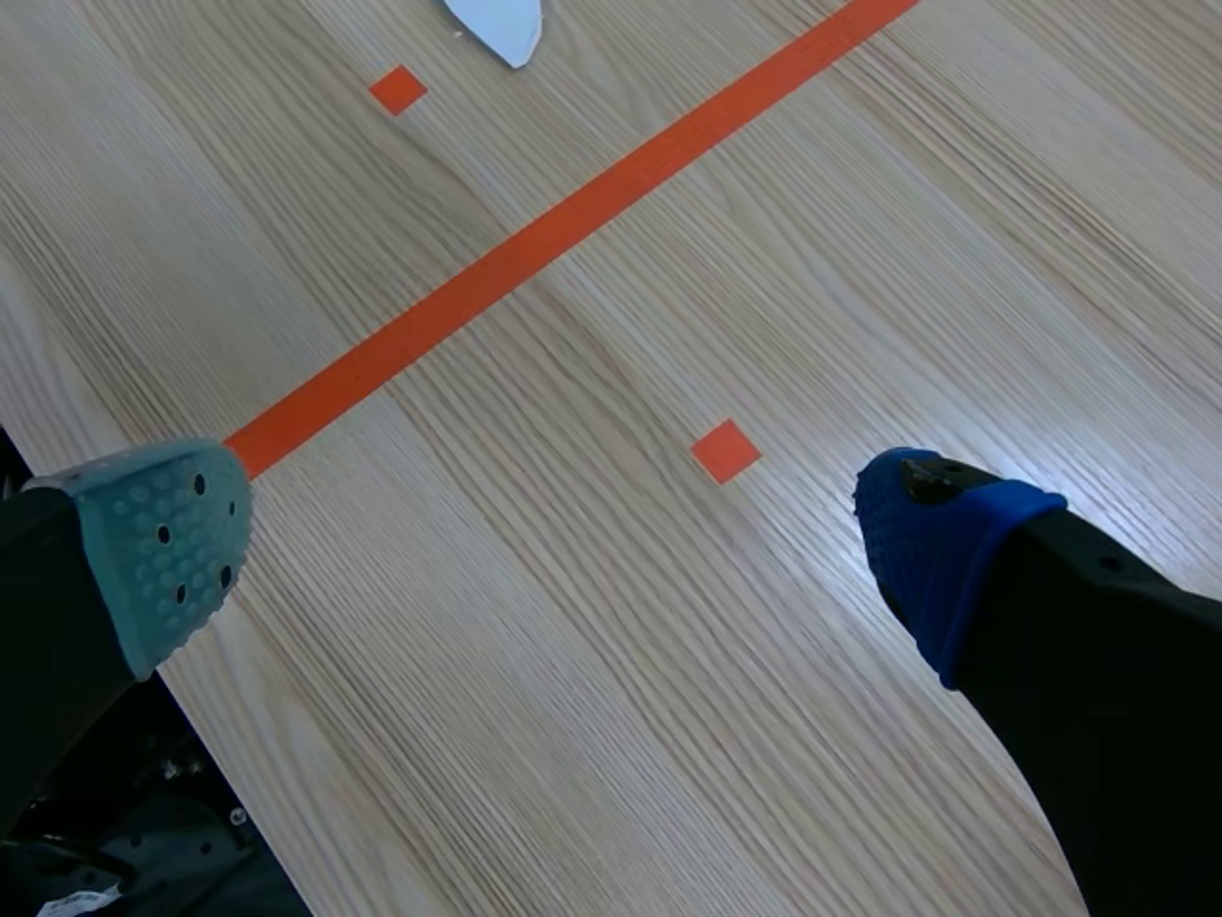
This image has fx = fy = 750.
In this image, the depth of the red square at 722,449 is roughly 28.5 cm.
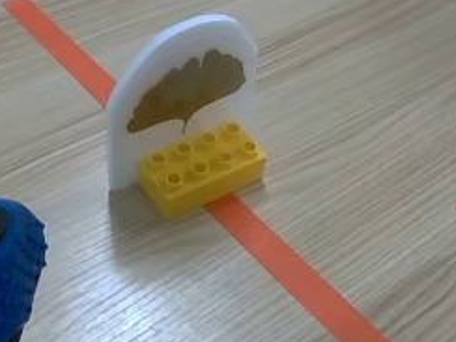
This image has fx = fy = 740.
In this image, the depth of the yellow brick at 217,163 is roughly 39.6 cm.
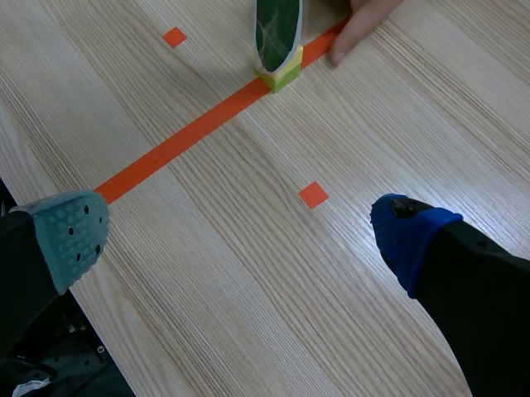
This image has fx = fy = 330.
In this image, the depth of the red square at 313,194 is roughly 28.7 cm.
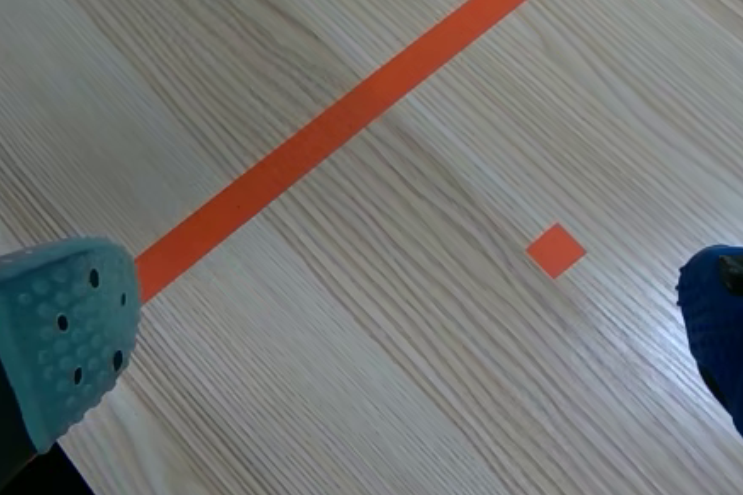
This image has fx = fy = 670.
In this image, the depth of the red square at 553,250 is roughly 29.9 cm.
